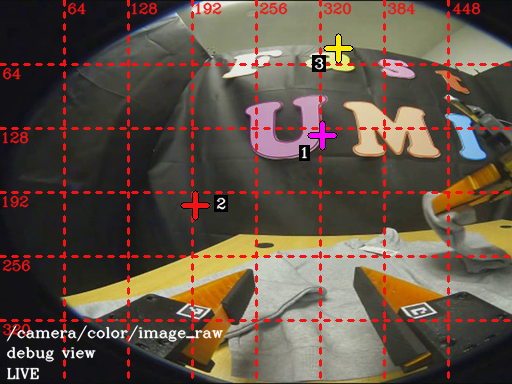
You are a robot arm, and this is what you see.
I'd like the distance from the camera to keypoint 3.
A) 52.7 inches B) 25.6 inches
B
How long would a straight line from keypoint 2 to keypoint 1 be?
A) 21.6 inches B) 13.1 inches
A
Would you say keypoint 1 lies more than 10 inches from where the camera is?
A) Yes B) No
A
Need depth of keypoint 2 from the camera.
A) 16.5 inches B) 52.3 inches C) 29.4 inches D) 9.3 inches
C
